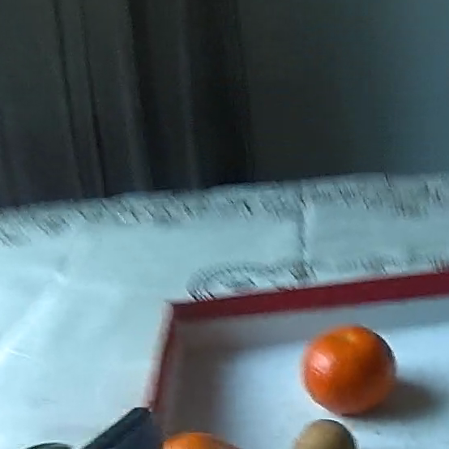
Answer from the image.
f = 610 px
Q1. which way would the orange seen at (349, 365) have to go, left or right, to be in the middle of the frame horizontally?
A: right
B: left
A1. B

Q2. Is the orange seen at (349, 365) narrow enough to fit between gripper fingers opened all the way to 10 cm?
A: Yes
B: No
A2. A

